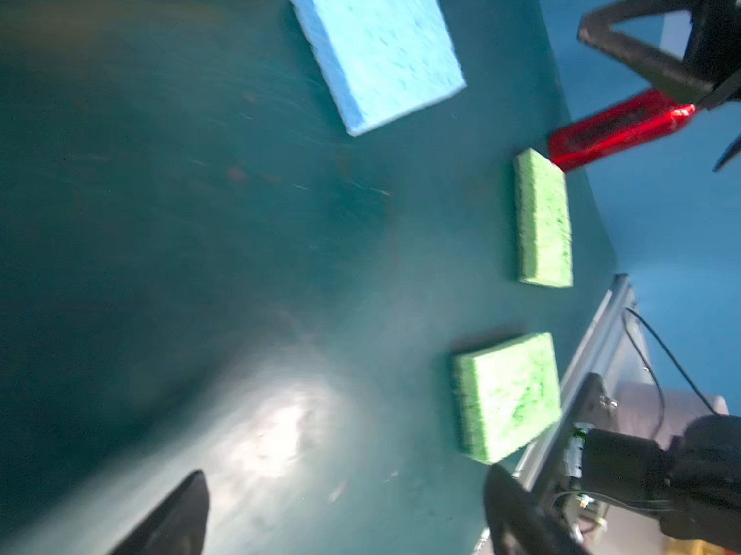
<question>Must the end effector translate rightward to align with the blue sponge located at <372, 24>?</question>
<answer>yes</answer>
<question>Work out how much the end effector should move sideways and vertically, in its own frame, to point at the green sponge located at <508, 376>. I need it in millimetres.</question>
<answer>right 128 millimetres, down 75 millimetres</answer>
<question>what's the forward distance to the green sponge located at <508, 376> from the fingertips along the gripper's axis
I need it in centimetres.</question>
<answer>13.5 centimetres</answer>
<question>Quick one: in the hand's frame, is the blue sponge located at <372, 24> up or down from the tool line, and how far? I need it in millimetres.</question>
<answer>up 137 millimetres</answer>
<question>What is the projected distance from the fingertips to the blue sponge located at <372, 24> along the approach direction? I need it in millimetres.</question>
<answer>187 millimetres</answer>
